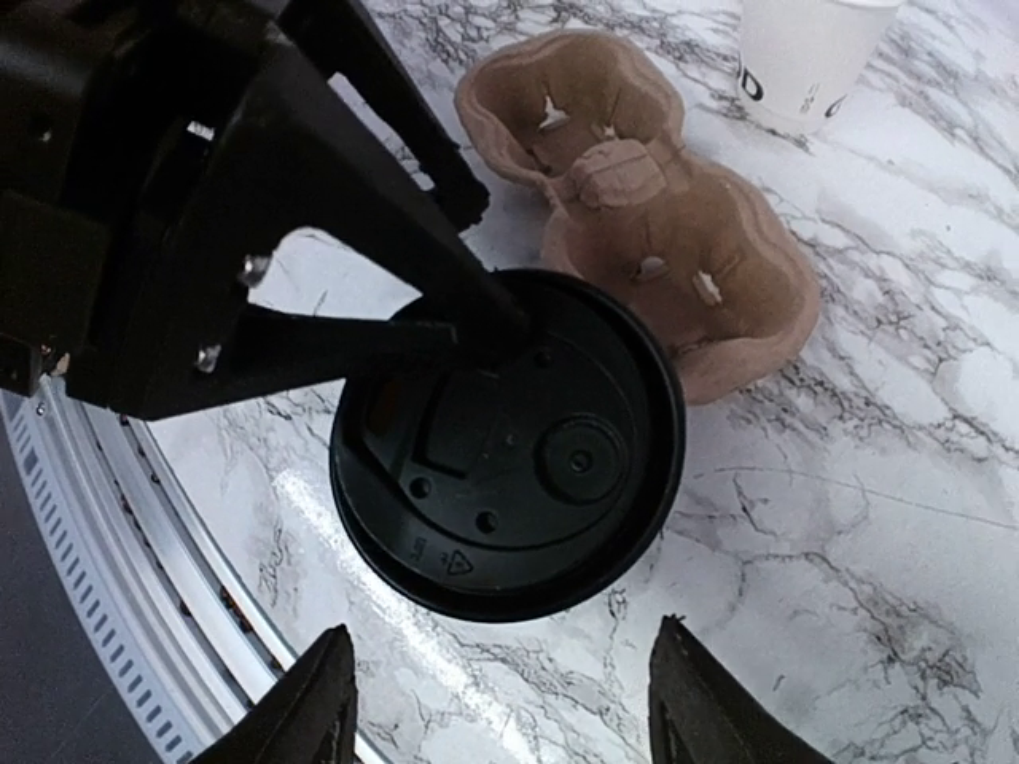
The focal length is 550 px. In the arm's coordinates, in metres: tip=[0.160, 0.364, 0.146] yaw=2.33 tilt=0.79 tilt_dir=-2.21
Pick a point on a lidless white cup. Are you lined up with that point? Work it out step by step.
Lidless white cup: at (804, 48)
Where the gripper would land if lowered vertically: (520, 636)
Error right in the image ≈ 0.140 m
Error up in the image ≈ 0.233 m
Image right, in the arm's axes = (cos(yaw), sin(yaw)) = (cos(2.33), sin(2.33)) = (-0.688, 0.725)
Image up, in the arm's axes = (-sin(yaw), cos(yaw)) = (-0.725, -0.688)
Move = error right × image right + error up × image up = 0.140 × (-0.688, 0.725) + 0.233 × (-0.725, -0.688) = (-0.265, -0.059) m
New position = tip + move = (0.160, 0.364) + (-0.265, -0.059) = (-0.105, 0.305) m
Length of the move = √((-0.265)² + (-0.059)²) = 0.271 m
Lined up (within 0.02 m)? 0.271 ≥ 0.02, so no
